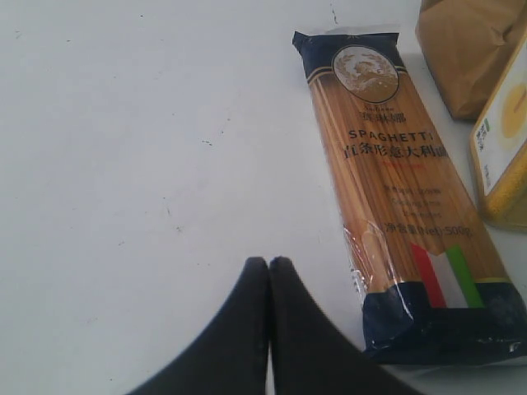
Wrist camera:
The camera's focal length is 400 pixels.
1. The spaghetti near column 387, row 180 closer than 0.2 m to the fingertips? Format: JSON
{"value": true}
